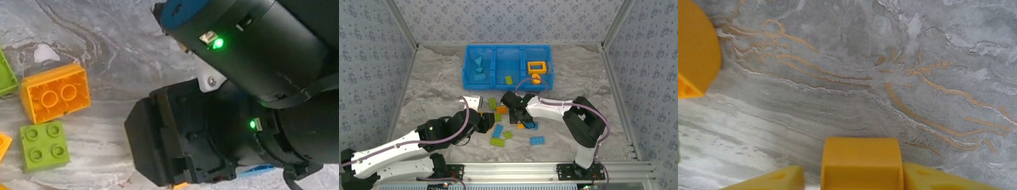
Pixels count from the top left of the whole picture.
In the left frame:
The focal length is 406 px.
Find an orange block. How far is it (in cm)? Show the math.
Position in the image: (53, 92)
Opposite edges: (23, 103), (87, 82)
Size in pixels = √((87 - 23)² + (103 - 82)²) = 67 px
Actual size ≈ 5.1 cm
Distance = focal length × actual size / size in pixels = 406 × 5.1 / 67 = 30.9 cm
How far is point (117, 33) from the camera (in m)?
0.378
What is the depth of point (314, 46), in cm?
14.6
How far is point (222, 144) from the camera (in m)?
0.241
